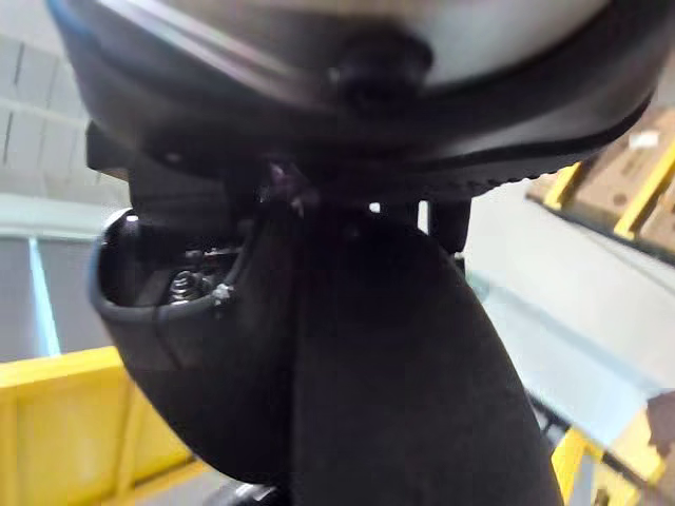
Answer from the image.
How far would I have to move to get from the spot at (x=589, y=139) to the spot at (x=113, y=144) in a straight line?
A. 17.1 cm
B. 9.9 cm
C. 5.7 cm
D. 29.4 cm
B

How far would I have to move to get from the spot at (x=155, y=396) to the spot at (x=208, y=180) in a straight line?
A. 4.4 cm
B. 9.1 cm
A

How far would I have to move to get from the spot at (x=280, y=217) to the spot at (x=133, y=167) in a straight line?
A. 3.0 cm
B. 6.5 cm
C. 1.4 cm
A

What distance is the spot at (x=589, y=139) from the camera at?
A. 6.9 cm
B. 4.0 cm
A

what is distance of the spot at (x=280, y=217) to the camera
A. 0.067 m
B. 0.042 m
A

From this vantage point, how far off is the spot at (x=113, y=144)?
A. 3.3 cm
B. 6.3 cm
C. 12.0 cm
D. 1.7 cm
B

